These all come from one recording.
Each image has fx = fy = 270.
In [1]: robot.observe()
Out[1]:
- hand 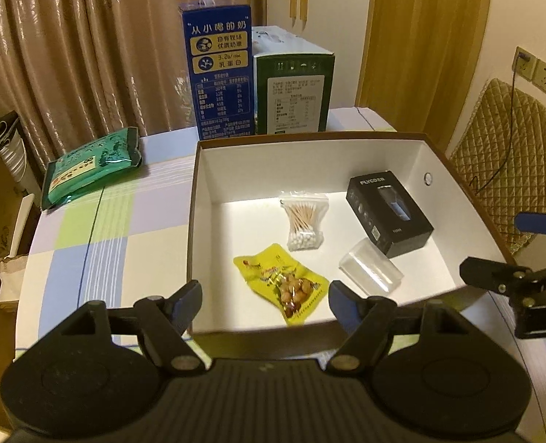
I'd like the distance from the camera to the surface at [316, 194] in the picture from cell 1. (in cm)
43.1

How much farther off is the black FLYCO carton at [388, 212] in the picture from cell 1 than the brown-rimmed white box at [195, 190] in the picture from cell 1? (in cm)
7.0

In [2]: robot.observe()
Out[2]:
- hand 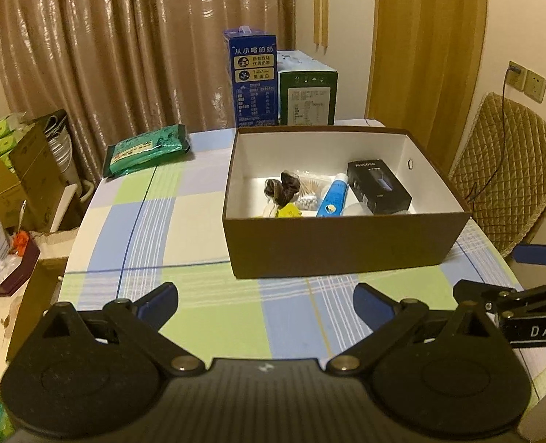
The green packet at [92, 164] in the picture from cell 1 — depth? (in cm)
41.2

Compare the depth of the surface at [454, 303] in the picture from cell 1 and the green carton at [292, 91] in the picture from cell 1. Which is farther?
green carton at [292, 91] in the picture from cell 1

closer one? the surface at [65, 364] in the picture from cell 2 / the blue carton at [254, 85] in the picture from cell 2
surface at [65, 364] in the picture from cell 2

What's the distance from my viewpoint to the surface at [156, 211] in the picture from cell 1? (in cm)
41.2

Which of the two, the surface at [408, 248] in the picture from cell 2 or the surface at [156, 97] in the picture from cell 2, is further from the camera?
surface at [156, 97] in the picture from cell 2

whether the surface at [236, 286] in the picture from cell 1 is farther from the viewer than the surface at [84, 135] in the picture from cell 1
Nope

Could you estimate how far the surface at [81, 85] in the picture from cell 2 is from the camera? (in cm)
112.3

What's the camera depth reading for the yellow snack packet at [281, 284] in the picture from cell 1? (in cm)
31.6

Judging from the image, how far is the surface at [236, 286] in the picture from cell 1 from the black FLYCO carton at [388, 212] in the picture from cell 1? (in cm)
22.7

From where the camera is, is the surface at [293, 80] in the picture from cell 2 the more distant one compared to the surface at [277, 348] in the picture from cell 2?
Yep

